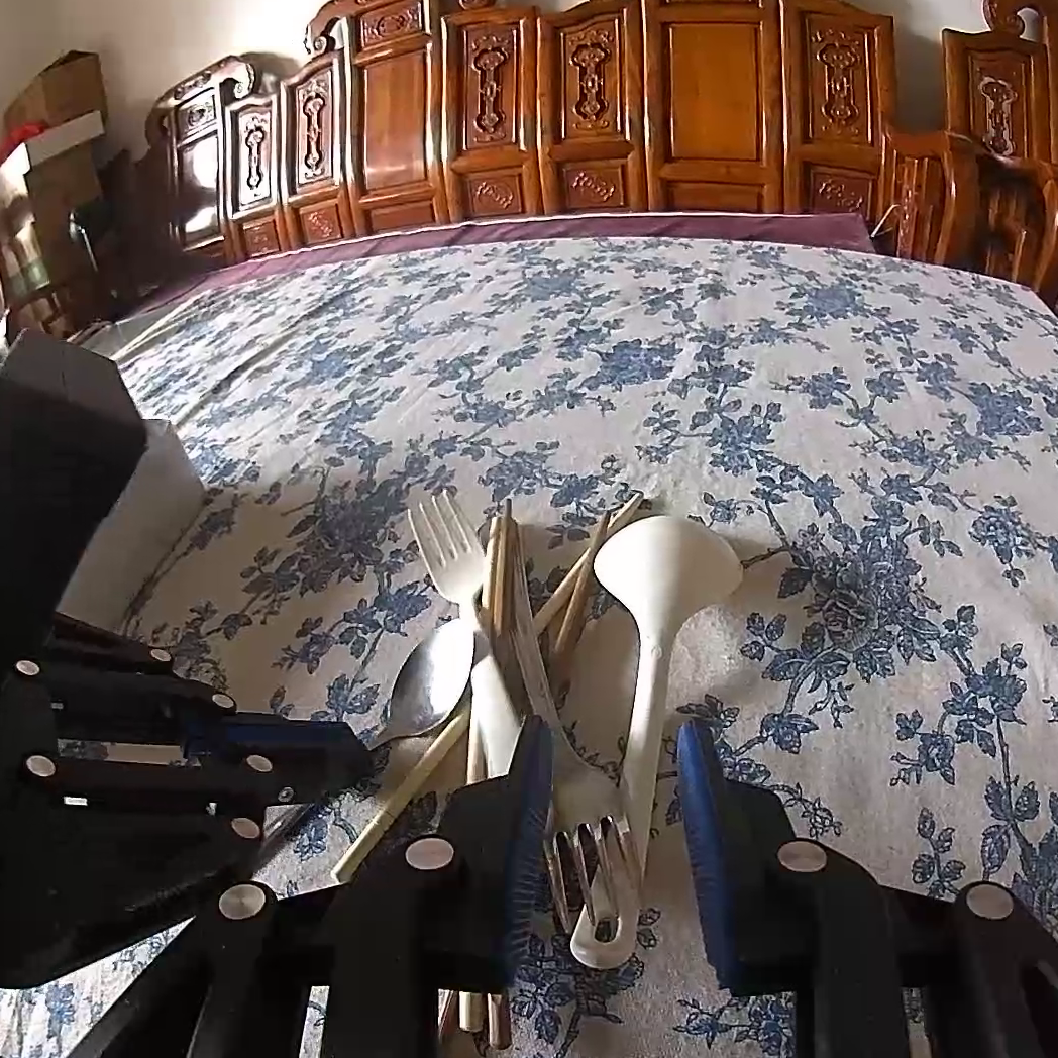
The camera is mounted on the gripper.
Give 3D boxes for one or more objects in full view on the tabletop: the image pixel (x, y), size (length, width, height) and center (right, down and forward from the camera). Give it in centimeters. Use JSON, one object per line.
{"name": "white plastic ladle", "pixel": [664, 570], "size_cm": [14.8, 4.9, 2.5], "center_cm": [2.8, 5.6, 17.8]}

